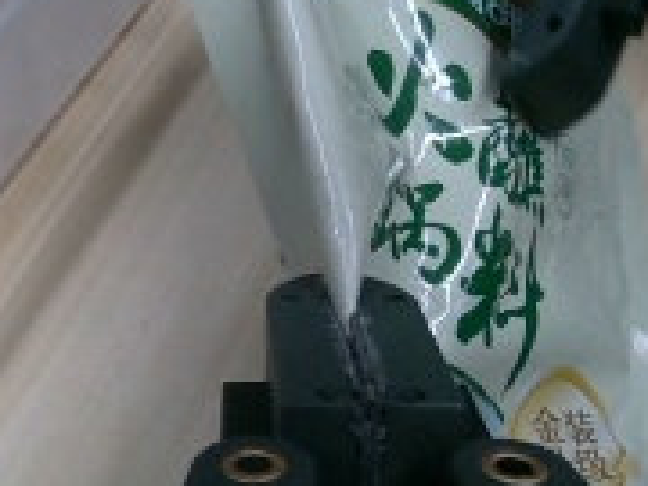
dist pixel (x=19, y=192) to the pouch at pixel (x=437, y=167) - 13.1 centimeters.
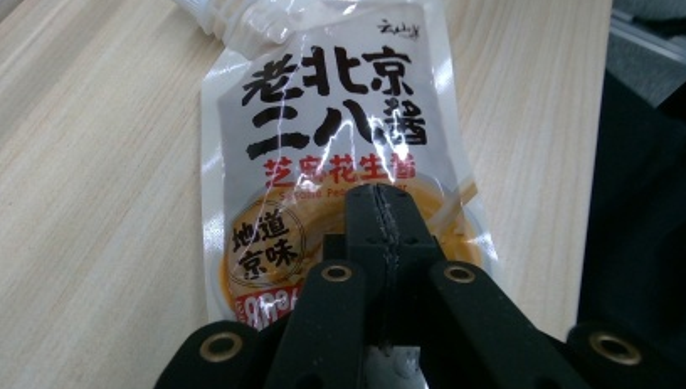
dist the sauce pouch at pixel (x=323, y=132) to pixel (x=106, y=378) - 9.2 centimeters.
